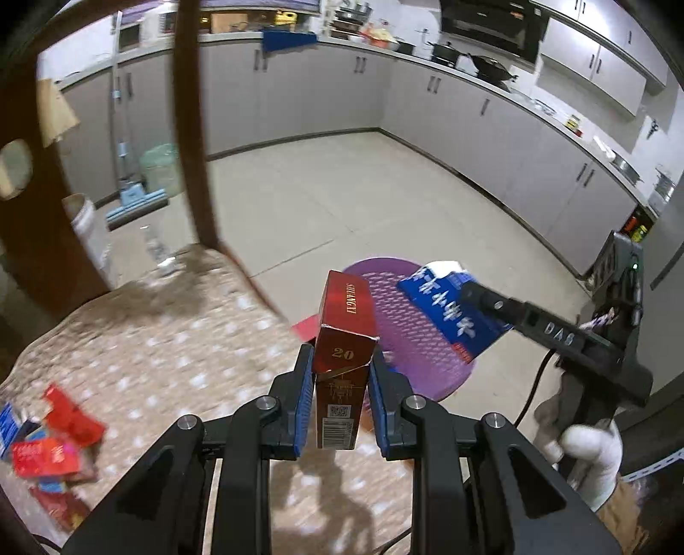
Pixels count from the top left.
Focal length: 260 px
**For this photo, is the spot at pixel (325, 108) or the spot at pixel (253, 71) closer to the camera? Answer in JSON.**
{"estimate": "spot at pixel (253, 71)"}

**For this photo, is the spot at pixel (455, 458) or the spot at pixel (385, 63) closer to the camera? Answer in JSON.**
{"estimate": "spot at pixel (455, 458)"}

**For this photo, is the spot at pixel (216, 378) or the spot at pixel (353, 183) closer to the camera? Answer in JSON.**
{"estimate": "spot at pixel (216, 378)"}

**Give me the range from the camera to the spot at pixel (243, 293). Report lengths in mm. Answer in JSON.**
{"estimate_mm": 272}

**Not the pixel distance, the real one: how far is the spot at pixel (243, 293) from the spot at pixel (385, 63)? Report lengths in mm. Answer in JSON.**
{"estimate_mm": 2116}

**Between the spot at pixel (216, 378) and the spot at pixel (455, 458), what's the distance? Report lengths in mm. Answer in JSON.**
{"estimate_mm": 222}

